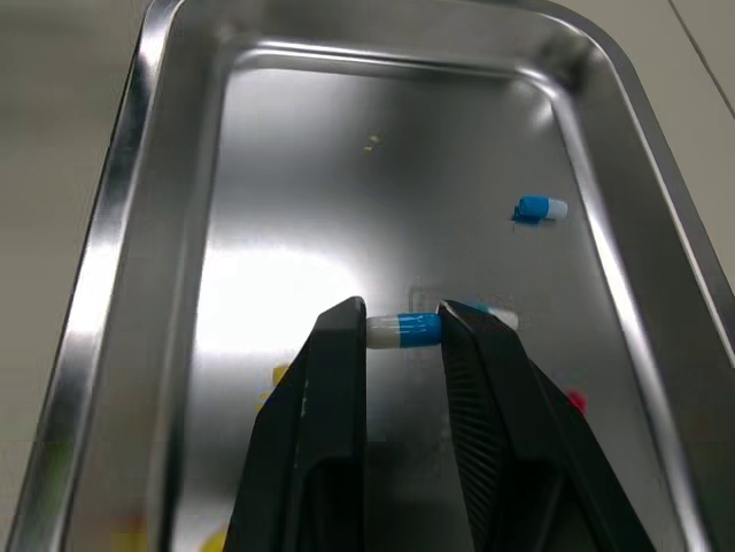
What distance is there between the spot at 442,222 and the blue-white capsule at 402,329 in metres? Format: JSON
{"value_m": 0.094}
Report the depth value at the spot at 502,383. [metres] Format: JSON
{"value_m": 0.066}
the depth at the blue-white capsule at 402,329 in metres? Format: JSON
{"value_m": 0.093}
Quick one: depth of the spot at 543,342 in metres? Format: JSON
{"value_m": 0.162}
Report the depth value at the spot at 433,20. [metres] Format: JSON
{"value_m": 0.208}
Give me the depth of the spot at 709,301. [metres] Format: JSON
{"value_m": 0.154}
How far away does the spot at 500,422 sit from the point where this was shot in metres? Format: JSON
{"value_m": 0.061}
